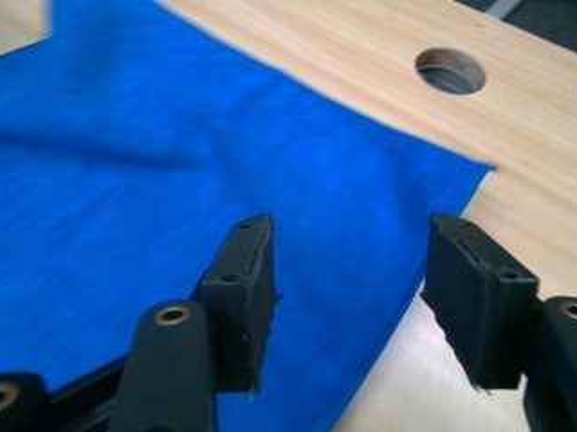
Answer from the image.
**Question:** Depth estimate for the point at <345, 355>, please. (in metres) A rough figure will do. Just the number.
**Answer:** 0.16

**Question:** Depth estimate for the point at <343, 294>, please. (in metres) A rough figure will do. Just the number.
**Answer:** 0.18

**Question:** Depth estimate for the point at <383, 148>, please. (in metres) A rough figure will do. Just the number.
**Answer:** 0.22

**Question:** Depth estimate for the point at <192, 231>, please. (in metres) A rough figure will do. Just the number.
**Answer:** 0.19

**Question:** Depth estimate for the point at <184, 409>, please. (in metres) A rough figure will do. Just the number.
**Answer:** 0.05

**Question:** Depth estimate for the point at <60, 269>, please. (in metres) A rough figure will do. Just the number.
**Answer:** 0.18

